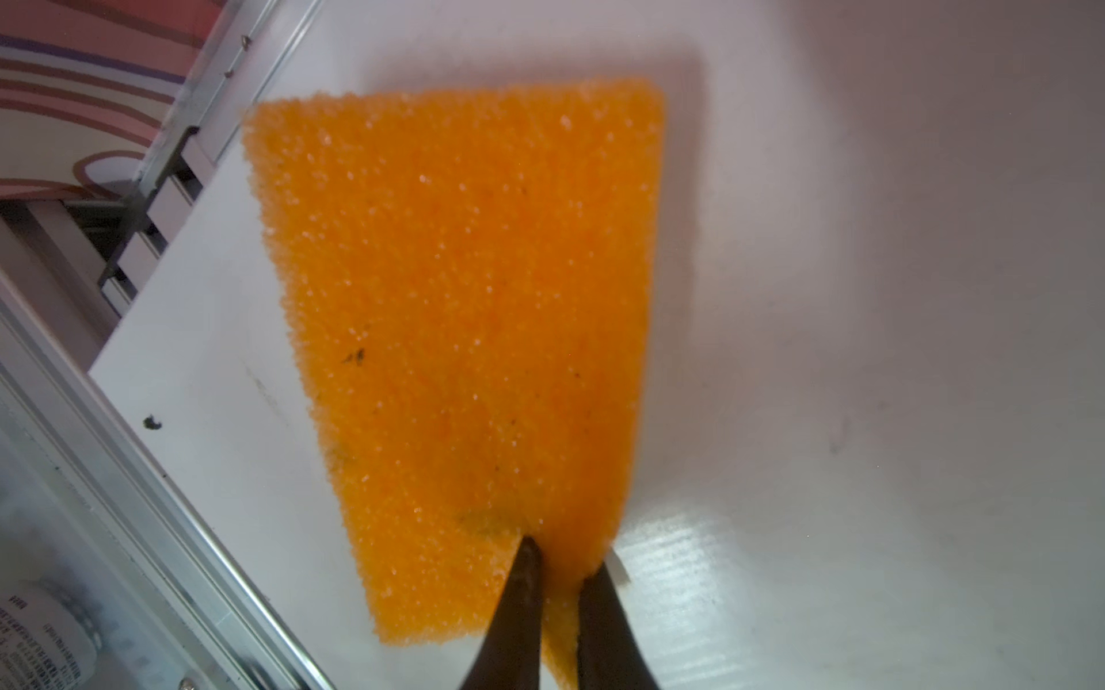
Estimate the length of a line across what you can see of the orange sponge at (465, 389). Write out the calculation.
Physical size ≈ 11.8 cm
Edges: (451, 91), (478, 633)
Size in the image = √((478 - 451)² + (633 - 91)²) = 543 px
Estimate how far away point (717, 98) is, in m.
0.067
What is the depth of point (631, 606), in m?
0.104
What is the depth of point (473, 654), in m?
0.128
